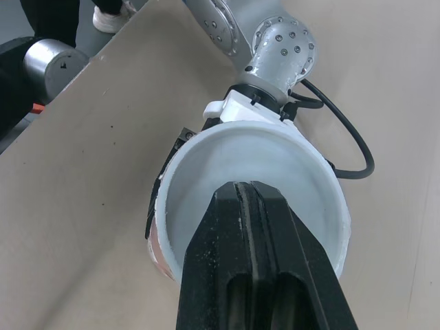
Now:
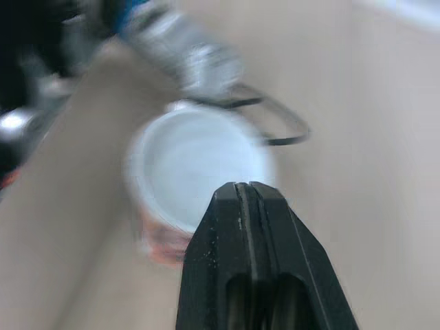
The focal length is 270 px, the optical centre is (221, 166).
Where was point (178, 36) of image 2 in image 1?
[246, 5]
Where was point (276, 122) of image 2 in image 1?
[328, 135]
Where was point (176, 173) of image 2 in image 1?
hidden
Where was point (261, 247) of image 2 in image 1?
on the gripper
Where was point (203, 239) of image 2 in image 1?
on the gripper
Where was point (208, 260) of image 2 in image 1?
on the gripper
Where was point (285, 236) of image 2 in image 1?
on the gripper
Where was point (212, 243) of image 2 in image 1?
on the gripper
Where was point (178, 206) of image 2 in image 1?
hidden
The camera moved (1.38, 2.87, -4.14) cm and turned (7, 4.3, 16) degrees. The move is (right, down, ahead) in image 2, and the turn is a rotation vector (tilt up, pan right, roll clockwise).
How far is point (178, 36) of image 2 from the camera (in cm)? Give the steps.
In image 1: (246, 5)
Lens distortion: small
With the camera's turn undone = (246, 5) rotated by (-7, -4.3, -16) degrees = (187, 48)
Parallax in y = 48 - 36 = 12 px
Pixels from centre = 48 - 166 = -118 px
Depth = (focal length * move down - pixels from centre * move ahead) / parallax = (270 * 2.87 - (-118) * (-4.14)) / 12 = (774.9 - 488.52) / 12 = 286.38 / 12 = 23.9 cm
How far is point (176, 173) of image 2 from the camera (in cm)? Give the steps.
In image 1: hidden, so can't triangulate
Depth by eye ~ 11.9 cm
